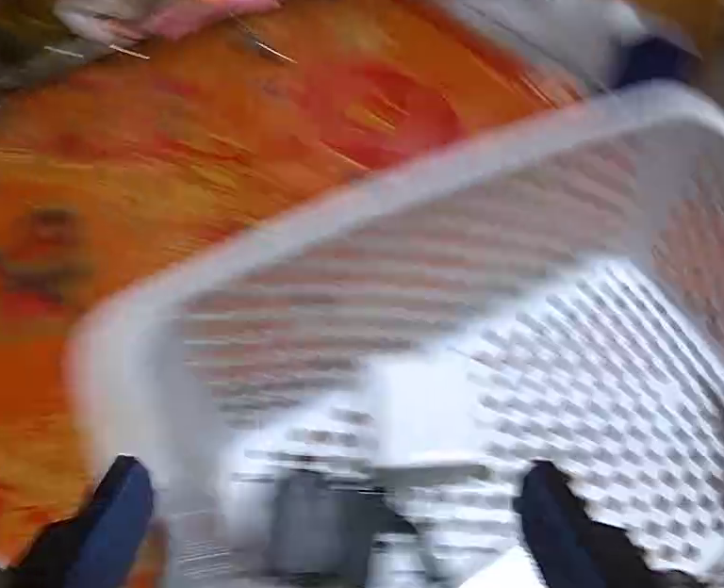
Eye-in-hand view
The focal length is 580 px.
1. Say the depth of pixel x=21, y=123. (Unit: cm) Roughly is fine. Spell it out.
forty-six centimetres
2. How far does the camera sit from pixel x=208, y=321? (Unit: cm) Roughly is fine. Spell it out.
twenty-one centimetres
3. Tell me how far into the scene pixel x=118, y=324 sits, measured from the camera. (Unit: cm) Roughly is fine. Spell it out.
eighteen centimetres
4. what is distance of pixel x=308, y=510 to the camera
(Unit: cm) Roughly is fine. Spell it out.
twenty-two centimetres
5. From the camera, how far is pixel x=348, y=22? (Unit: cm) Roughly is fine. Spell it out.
fifty-three centimetres
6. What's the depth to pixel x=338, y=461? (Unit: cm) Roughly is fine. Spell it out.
twenty-six centimetres
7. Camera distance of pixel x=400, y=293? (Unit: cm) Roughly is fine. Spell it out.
twenty-six centimetres
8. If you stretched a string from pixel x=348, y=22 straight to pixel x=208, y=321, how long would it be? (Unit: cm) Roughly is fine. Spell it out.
forty-three centimetres
